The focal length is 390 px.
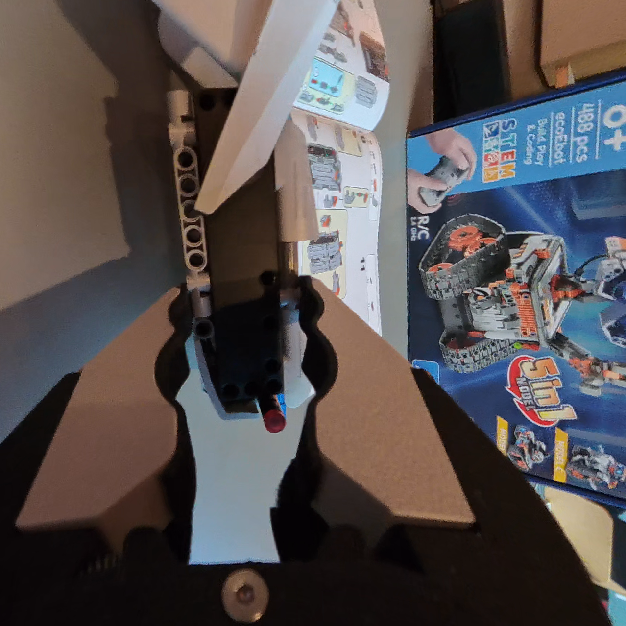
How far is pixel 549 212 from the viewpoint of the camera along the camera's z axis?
1.150 ft

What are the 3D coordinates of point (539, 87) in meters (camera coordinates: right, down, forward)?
(2.658, -2.737, 5.400)

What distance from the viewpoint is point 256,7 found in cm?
10.9

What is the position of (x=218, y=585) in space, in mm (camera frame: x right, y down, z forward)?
(-13, 35, 49)

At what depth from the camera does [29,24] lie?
0.120 meters

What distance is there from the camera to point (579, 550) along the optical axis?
5.702ft

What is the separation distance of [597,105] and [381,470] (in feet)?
1.191

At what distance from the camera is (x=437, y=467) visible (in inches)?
2.93

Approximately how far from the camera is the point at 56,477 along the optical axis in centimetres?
6.2

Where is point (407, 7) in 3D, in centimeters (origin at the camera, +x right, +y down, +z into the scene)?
(8.1, -28.5, 39.4)

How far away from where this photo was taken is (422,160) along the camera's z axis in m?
0.399

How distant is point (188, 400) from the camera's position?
0.601 feet

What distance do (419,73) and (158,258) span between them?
1.257 ft

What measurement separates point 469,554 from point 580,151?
0.359 metres

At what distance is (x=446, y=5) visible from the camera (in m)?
0.481
